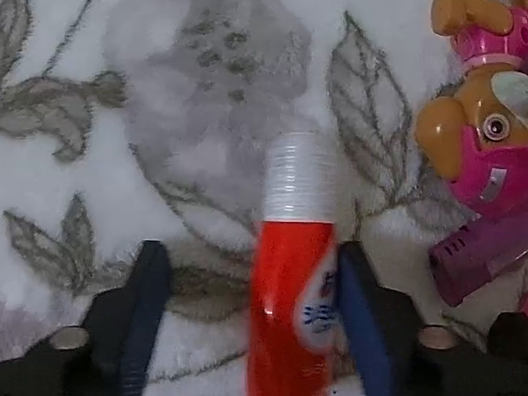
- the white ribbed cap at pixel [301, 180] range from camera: 12 centimetres
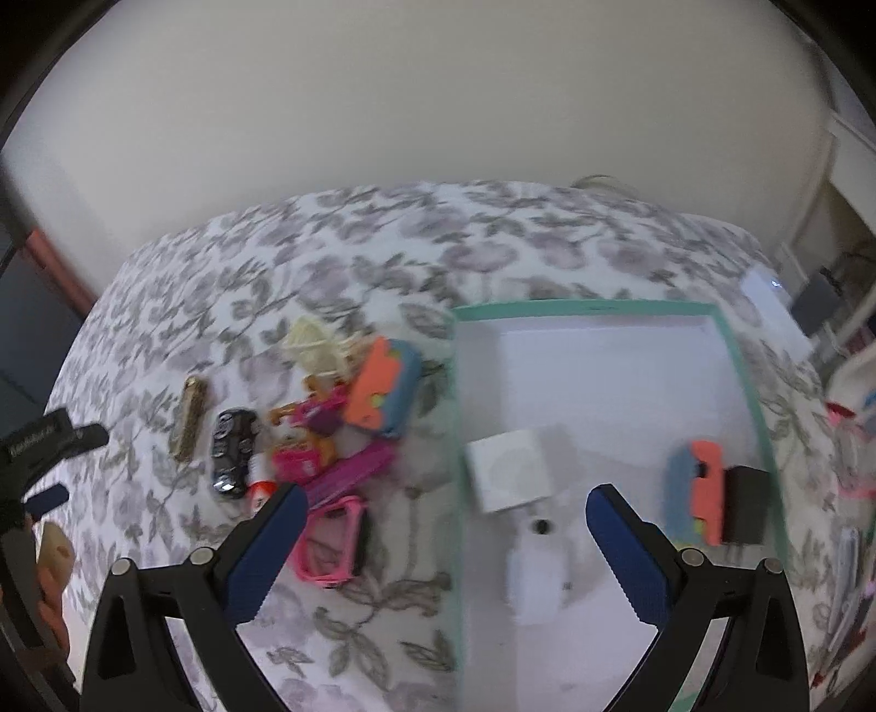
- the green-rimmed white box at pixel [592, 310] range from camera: 23 centimetres
